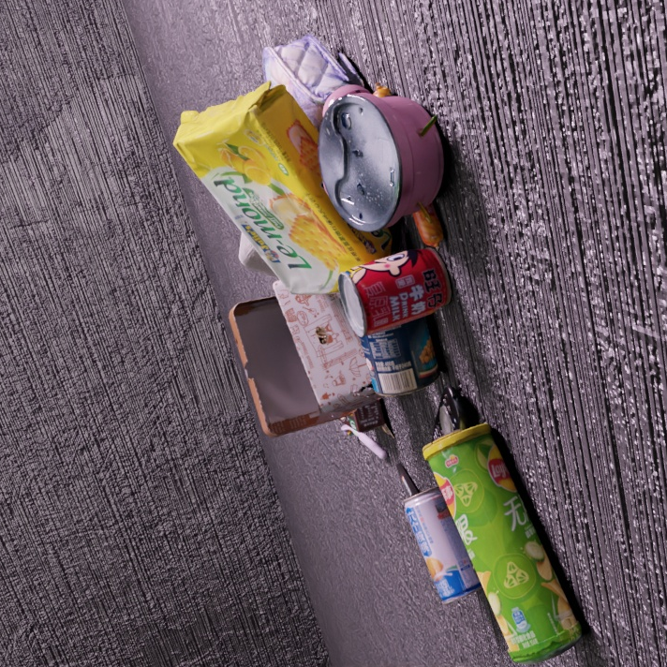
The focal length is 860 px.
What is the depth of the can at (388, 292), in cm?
82.7
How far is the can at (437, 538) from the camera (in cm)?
106.4
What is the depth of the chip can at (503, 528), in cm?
81.2
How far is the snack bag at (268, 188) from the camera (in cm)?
89.2
